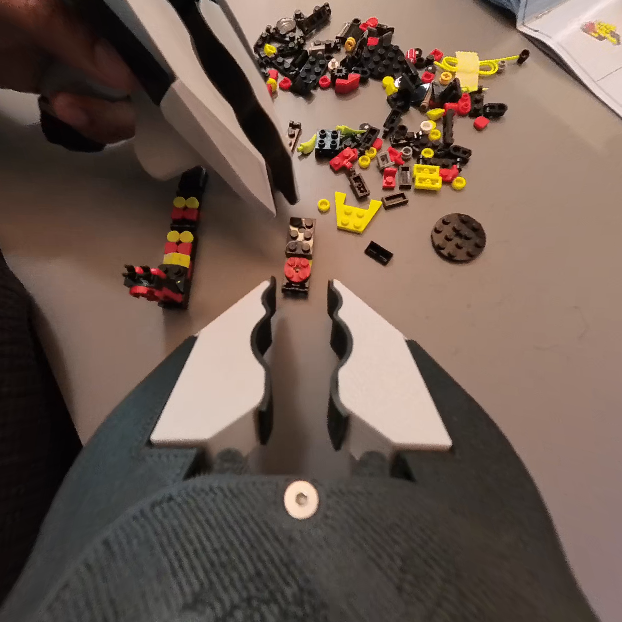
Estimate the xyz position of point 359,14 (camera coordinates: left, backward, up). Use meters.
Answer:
(-0.038, -0.224, 0.241)

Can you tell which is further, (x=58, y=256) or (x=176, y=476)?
(x=58, y=256)

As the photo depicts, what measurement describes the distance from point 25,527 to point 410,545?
18.2 cm

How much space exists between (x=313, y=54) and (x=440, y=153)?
0.126 m

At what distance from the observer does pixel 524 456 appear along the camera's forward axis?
0.491 ft

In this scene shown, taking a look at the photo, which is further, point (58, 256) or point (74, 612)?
point (58, 256)

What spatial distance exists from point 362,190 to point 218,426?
6.68 inches

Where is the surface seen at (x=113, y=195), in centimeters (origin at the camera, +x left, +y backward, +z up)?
(13.9, -19.0, 8.2)

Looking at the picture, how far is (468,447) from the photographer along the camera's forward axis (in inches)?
2.51

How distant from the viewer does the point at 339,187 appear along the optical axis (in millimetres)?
189

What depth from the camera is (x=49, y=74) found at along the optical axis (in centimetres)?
13.9

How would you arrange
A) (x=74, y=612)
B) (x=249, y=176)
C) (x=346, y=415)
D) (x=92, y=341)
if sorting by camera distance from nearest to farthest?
1. (x=74, y=612)
2. (x=346, y=415)
3. (x=249, y=176)
4. (x=92, y=341)

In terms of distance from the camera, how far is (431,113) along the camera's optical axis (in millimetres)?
196

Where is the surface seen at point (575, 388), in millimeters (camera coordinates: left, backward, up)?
(-142, -157, -41)

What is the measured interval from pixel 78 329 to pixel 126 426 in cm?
14.6

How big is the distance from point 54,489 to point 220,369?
0.144 m

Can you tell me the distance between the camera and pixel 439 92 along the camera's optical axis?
0.650ft

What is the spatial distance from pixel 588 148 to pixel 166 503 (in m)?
0.291

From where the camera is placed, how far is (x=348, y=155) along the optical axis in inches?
7.34

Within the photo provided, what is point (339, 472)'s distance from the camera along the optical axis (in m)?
0.150

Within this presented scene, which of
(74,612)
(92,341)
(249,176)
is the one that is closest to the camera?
(74,612)

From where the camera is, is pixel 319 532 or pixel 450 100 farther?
pixel 450 100

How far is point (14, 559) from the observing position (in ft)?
0.405
